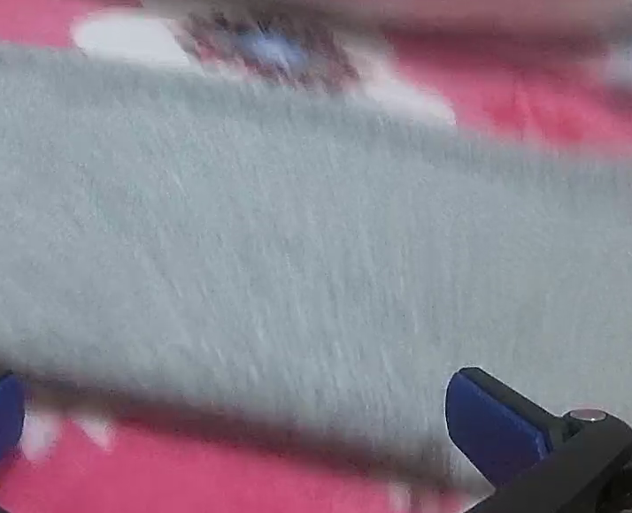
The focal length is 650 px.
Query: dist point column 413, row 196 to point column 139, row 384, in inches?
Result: 6.5 in
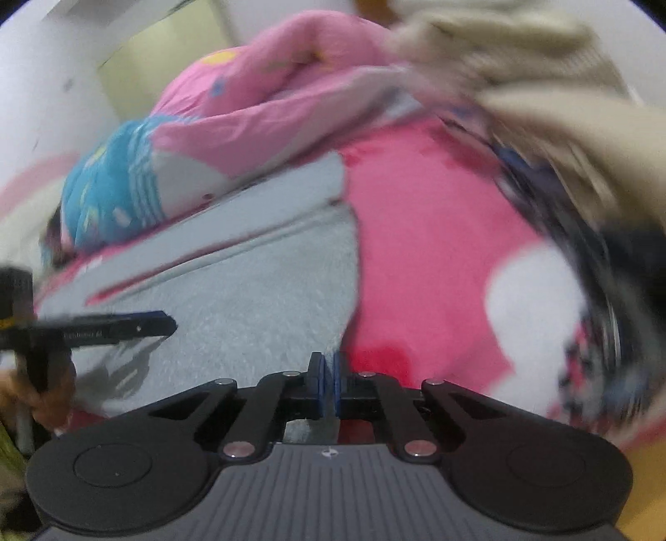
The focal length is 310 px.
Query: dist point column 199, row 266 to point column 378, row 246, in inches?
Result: 8.8 in
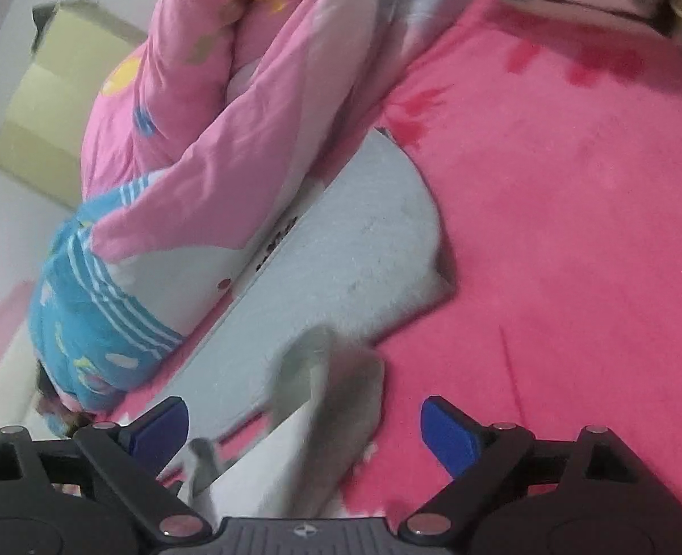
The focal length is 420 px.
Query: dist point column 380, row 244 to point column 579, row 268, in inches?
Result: 6.8 in
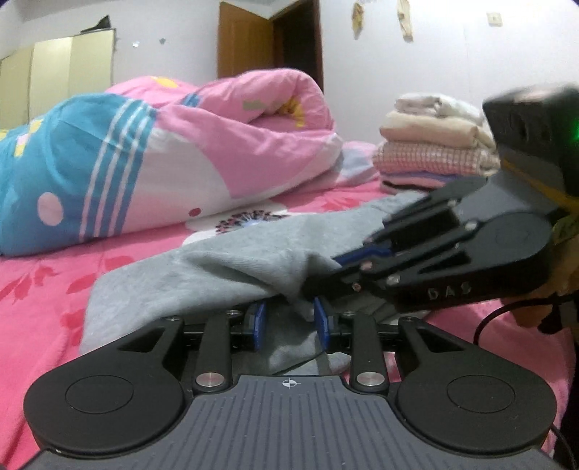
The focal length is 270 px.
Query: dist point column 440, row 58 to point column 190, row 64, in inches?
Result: 85.8 in
